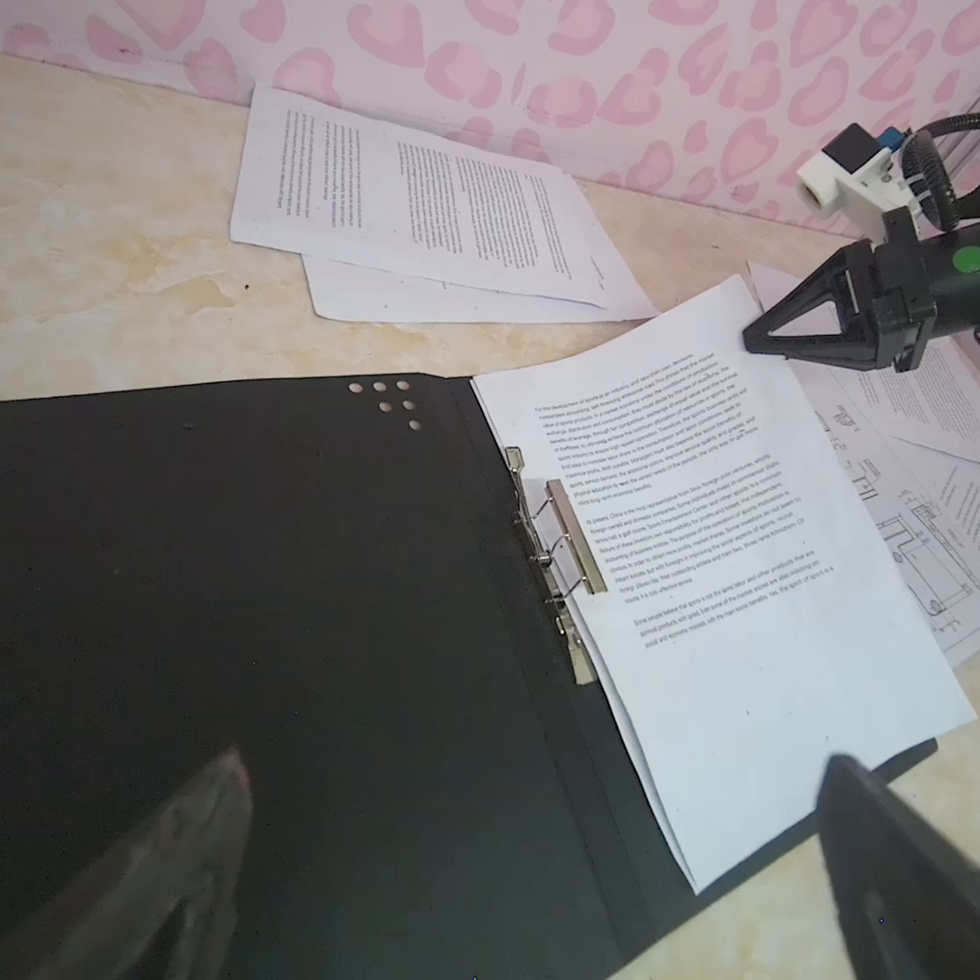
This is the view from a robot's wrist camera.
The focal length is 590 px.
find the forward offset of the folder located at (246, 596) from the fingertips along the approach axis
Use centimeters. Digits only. 15.7
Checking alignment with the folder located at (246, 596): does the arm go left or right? left
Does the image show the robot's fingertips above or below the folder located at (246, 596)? below
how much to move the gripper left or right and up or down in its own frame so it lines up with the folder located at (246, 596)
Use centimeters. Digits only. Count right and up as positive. [-12.7, -9.1]
